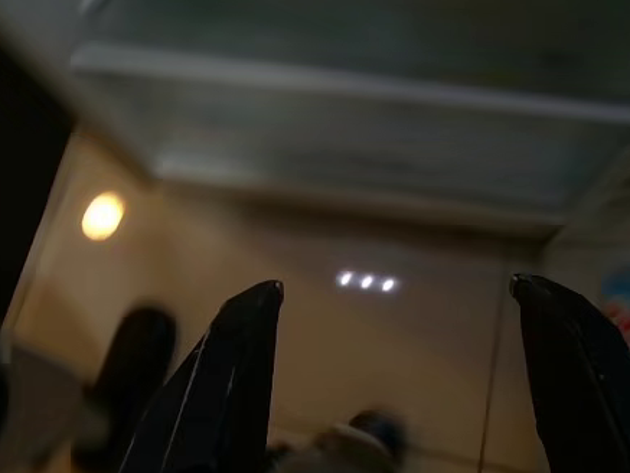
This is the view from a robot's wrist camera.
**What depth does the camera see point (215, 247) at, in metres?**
0.652 metres

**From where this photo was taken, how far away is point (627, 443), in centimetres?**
6.9 centimetres

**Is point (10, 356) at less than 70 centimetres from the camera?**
Yes

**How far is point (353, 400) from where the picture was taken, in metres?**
0.596 metres

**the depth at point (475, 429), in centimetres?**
57.6 centimetres

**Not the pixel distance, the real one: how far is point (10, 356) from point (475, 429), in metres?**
0.419 metres

